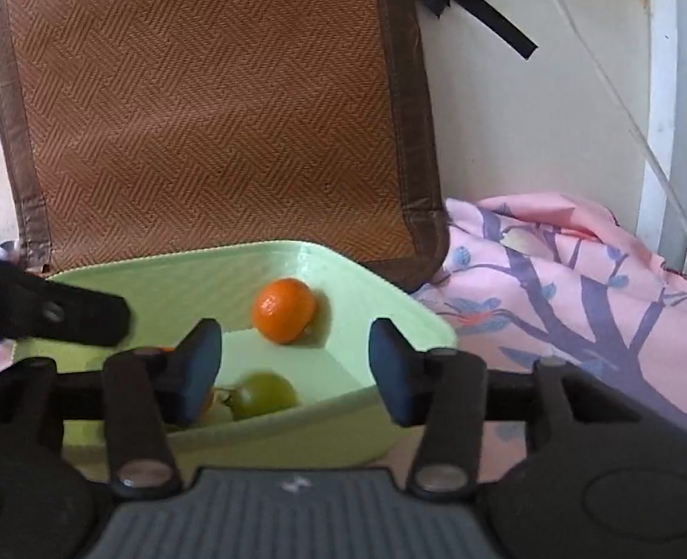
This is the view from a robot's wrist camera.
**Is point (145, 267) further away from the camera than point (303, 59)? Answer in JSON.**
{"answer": false}

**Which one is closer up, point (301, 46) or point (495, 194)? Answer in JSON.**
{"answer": "point (301, 46)"}

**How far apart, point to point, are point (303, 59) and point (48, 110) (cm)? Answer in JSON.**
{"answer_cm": 23.0}

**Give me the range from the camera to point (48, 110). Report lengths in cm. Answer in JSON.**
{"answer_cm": 36.7}

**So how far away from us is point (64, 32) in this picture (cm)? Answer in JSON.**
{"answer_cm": 34.0}

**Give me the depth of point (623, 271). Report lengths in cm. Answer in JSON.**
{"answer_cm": 37.5}

